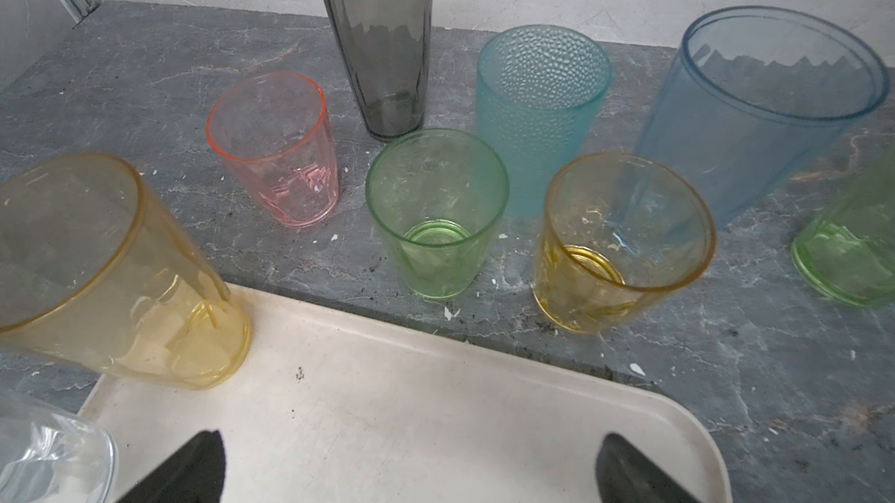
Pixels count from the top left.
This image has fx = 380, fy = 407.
Q: Which side of the fingers is the tray seen at (418, 451) on, and how far over? Measure in centimeters.
A: Right 0.2 cm
Q: Measured only along the gripper's pointing direction, how far away from the fingertips is the tray seen at (418, 451)? Measure in centimeters.
A: 8.8 cm
